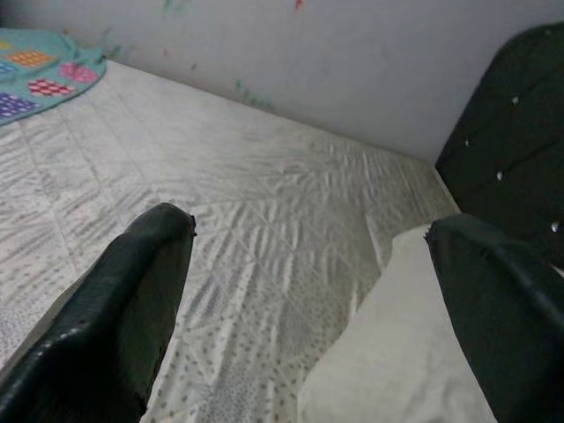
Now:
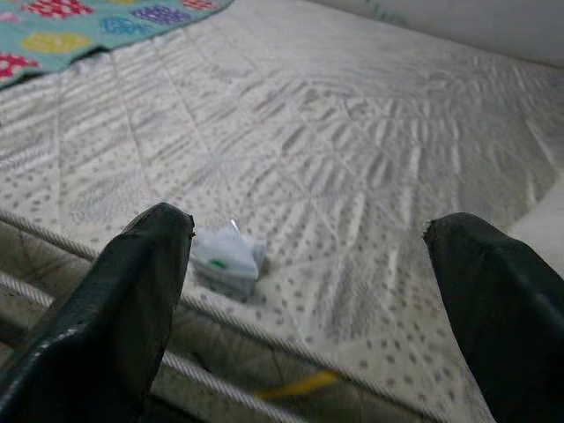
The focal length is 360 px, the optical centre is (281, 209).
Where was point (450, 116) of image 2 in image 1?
[294, 219]
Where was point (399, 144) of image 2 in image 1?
[233, 262]
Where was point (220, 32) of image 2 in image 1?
[67, 126]
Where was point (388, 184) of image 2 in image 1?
[207, 321]
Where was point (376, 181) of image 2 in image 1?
[195, 319]
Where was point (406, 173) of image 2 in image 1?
[231, 301]
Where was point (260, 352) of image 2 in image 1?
out of view
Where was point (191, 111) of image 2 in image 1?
out of view
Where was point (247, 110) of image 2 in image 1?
[67, 237]
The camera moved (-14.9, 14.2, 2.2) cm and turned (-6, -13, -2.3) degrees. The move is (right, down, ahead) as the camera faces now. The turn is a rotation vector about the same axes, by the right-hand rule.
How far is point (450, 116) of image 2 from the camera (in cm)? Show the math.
Same point in image 1: (294, 219)
Lens distortion: small
With the camera's turn undone = (294, 219) rotated by (6, 13, 2.3) degrees = (378, 183)
Parallax in x = 378 - 450 = -72 px
Pixels from centre = 378 - 281 = 97 px
Depth = (focal length · move right - pixels from centre · move ahead) / parallax = (360 · (-14.9) - 97 · 2.2) / (-72) = (-5364 - 213.4) / (-72) = -5577.4 / (-72) = 77.5 cm
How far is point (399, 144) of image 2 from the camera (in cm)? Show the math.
Same point in image 1: (233, 262)
Lens distortion: small
With the camera's turn undone = (233, 262) rotated by (6, 13, 2.3) degrees = (314, 223)
Parallax in x = 314 - 399 = -85 px
Pixels from centre = 314 - 281 = 33 px
Depth = (focal length · move right - pixels from centre · move ahead) / parallax = (360 · (-14.9) - 33 · 2.2) / (-85) = (-5364 - 72.6) / (-85) = -5436.6 / (-85) = 64.0 cm
